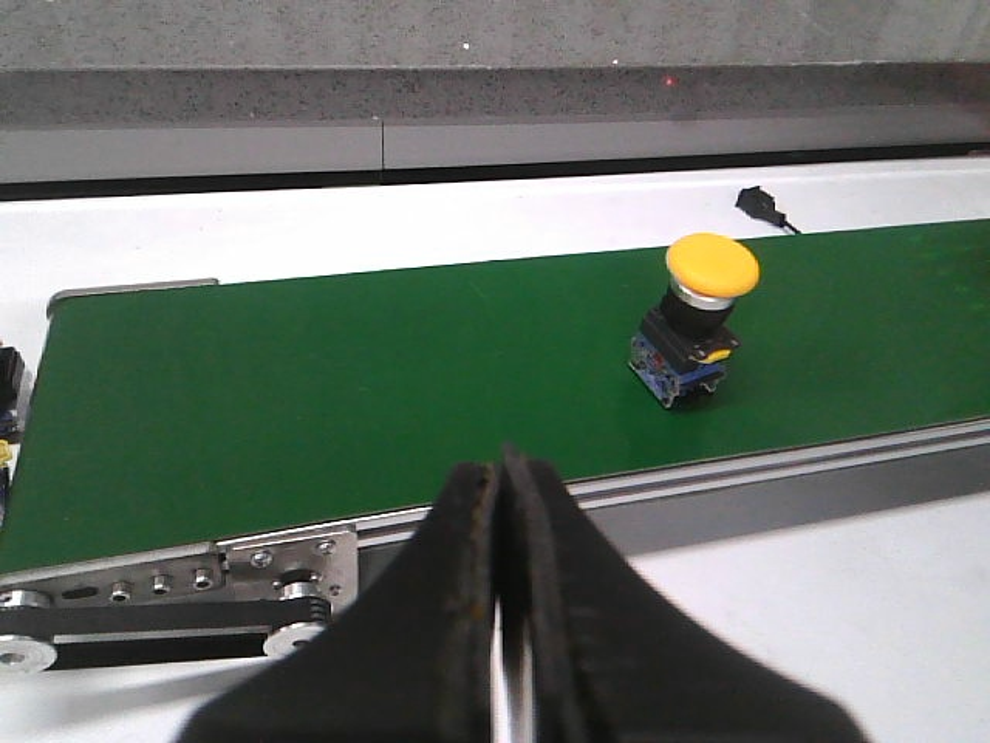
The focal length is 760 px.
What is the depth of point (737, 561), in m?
0.377
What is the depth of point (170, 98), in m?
0.501
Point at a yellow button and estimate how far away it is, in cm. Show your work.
Pixel: (709, 263)
Edges: (666, 253), (758, 276)
Apparent span = √((758 − 666)² + (276 − 253)²) = 95 px
Real span ≈ 3.7 cm
Distance from the camera = focal length × real span / apparent span = 760 × 3.7 / 95 = 29.6 cm
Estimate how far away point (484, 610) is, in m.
0.080
